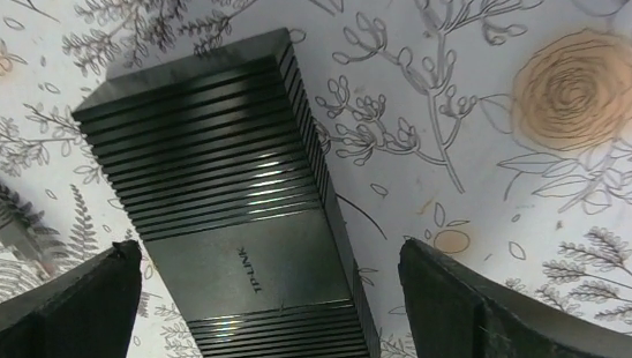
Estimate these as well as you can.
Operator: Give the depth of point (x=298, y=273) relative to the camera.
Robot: 0.17 m
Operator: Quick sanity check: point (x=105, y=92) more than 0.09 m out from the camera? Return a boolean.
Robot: True
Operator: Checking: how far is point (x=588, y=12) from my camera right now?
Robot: 0.15 m
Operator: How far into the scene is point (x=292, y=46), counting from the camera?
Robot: 0.16 m
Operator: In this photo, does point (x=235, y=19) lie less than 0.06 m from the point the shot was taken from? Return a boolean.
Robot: False
